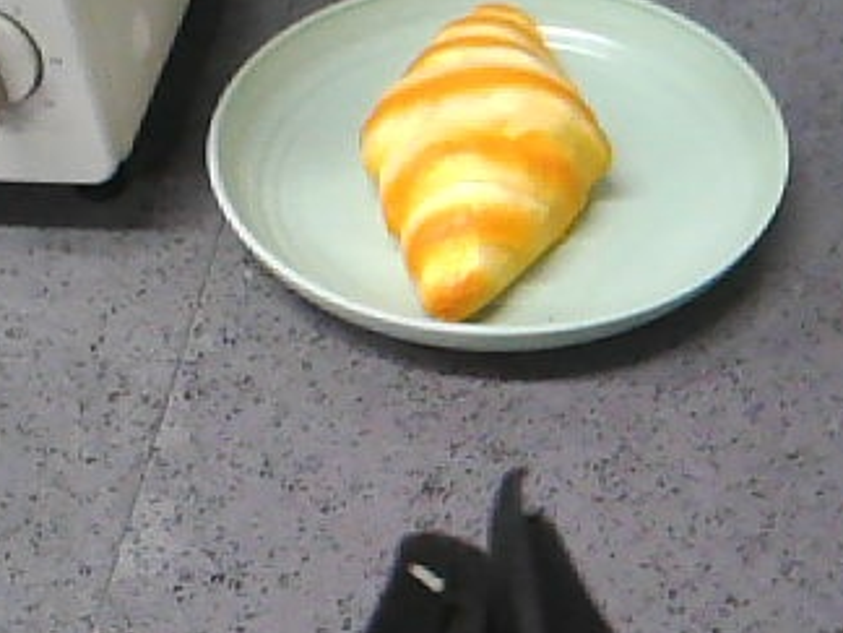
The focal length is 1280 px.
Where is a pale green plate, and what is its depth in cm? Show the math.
Location: (688, 196)
Edge pixels: (209, 162), (787, 162)
Size in the image = 787 − 209 = 578 px
True size ≈ 19.1 cm
Distance = focal length × true size / size in the image = 1280 × 19.1 / 578 = 42.3 cm
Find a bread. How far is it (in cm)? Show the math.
Location: (485, 149)
Edge pixels: (385, 217), (578, 94)
Size in the image = √((578 − 385)² + (217 − 94)²) = 229 px
True size ≈ 7.4 cm
Distance = focal length × true size / size in the image = 1280 × 7.4 / 229 = 41.4 cm
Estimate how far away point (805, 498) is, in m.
0.361
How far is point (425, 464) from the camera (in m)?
0.370
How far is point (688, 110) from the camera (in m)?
0.468
